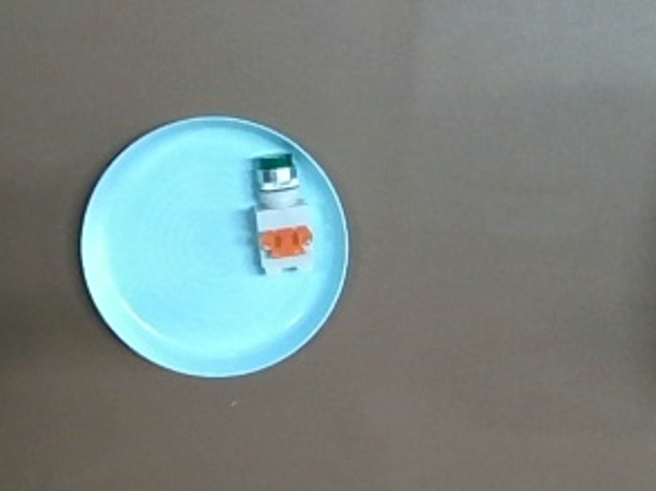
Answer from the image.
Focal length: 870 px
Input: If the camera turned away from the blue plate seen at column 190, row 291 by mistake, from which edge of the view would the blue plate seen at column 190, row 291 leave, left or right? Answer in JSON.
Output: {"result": "left"}
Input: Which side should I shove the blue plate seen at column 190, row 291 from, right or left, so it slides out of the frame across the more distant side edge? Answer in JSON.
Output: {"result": "left"}
